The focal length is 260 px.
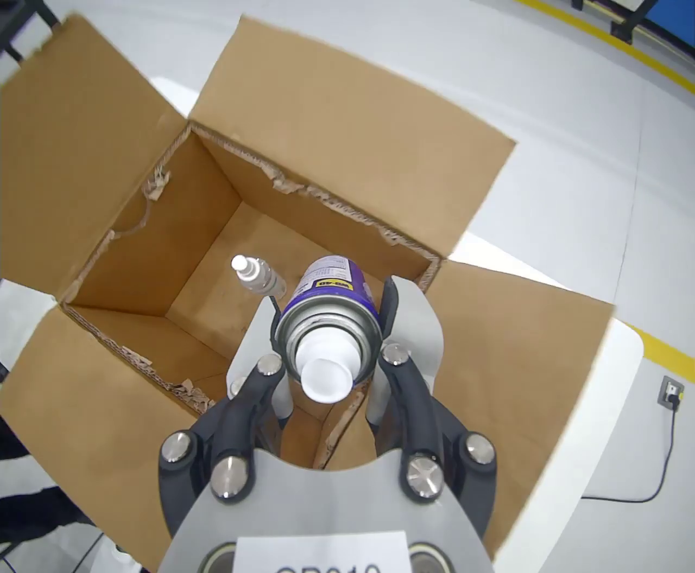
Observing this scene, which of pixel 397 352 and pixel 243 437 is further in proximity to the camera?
pixel 397 352

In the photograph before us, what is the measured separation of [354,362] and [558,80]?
1847 mm

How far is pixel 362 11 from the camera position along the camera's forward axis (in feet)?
4.294

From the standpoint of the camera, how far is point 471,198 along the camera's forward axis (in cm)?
23.2

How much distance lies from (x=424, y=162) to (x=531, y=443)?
0.742ft

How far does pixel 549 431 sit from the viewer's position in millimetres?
147

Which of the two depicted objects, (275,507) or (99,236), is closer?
(275,507)

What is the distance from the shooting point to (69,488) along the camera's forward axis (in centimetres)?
19.9

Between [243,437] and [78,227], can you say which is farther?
[78,227]

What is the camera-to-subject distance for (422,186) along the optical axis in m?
0.237

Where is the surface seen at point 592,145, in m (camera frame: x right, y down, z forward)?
(1.167, -0.639, 1.107)

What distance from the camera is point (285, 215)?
1.179 ft

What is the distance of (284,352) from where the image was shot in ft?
0.307

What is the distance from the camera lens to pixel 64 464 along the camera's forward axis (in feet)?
0.671

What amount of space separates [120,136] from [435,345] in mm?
321

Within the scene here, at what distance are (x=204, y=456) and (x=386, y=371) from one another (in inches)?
2.25

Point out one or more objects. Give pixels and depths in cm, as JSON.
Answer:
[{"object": "box floor", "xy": [225, 297], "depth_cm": 39.0}, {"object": "blue spray can", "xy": [326, 317], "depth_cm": 9.0}]

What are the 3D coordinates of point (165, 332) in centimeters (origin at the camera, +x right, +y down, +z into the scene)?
(-23.1, 6.5, 34.1)
